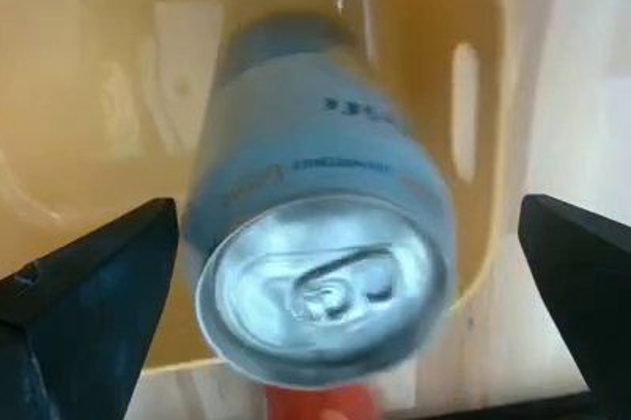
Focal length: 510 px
At which pixel can you see the silver can, and how far away, in cm?
=> (313, 222), 9.8 cm
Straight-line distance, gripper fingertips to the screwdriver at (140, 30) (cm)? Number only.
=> Screwdriver not found
